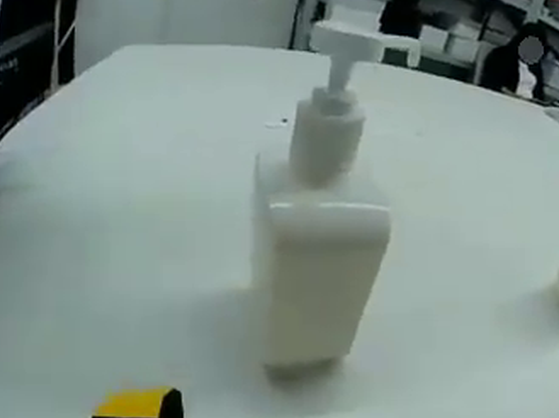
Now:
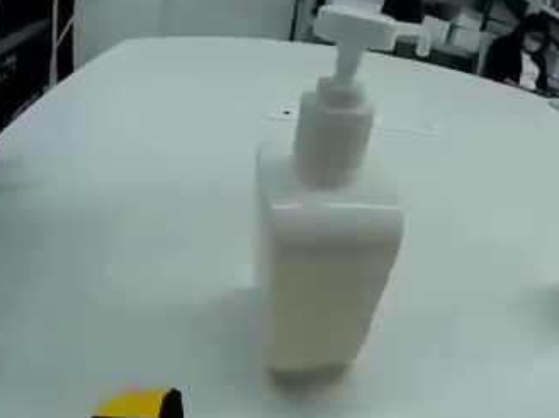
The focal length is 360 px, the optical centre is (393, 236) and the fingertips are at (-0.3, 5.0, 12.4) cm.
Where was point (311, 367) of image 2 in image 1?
[304, 362]
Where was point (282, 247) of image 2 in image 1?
[280, 244]
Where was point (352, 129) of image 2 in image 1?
[344, 136]
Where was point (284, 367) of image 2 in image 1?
[279, 363]
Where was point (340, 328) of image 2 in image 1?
[332, 324]
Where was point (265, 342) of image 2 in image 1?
[261, 339]
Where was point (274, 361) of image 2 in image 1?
[269, 357]
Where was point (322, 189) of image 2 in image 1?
[316, 191]
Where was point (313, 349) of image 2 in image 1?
[306, 344]
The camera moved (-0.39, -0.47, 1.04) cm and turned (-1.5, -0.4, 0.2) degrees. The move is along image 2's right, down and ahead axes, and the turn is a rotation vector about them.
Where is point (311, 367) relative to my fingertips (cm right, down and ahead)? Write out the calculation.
Match in image 1: (304, 362)
Lens distortion: small
Corrected for the turn = (304, 362) rotated by (1.5, 0.4, -0.2) degrees = (308, 352)
Disparity in y = 352 - 367 = -15 px
Pixels from centre = 352 - 236 = 116 px
Depth = (focal length × move down - pixels from centre × move ahead) / disparity = (360 × (-0.47) - 116 × 1.04) / (-15) = (-169.2 - 120.64) / (-15) = -289.84 / (-15) = 19.3 cm
Right of the camera ≈ -4.7 cm
Down from the camera ≈ 7.5 cm
Offset = (right, down, depth) - fingertips = (-4.7, 7.5, 19.3) - (-0.3, 5.0, 12.4) = (-4.4, 2.5, 6.9) cm
Would the fingertips close on that exact spot? no
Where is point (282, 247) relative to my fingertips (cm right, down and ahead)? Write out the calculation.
Match in image 1: (280, 244)
Lens distortion: small
Corrected for the turn = (280, 244) rotated by (1.5, 0.4, -0.2) degrees = (283, 235)
Disparity in y = 235 - 247 = -12 px
Pixels from centre = 235 - 236 = -1 px
Depth = (focal length × move down - pixels from centre × move ahead) / disparity = (360 × (-0.47) - (-1) × 1.04) / (-12) = (-169.2 - (-1.04)) / (-12) = -168.16 / (-12) = 14.0 cm
Right of the camera = (x - centre x) × depth / focal length = (282 - 393) × 14.0 / 360 = -4.3 cm
Down from the camera = (y - centre y) × depth / focal length = (247 - 236) × 14.0 / 360 = 0.4 cm
Offset = (right, down, depth) - fingertips = (-4.3, 0.4, 14.0) - (-0.3, 5.0, 12.4) = (-4.0, -4.6, 1.6) cm
Would the fingertips close on that exact spot? no
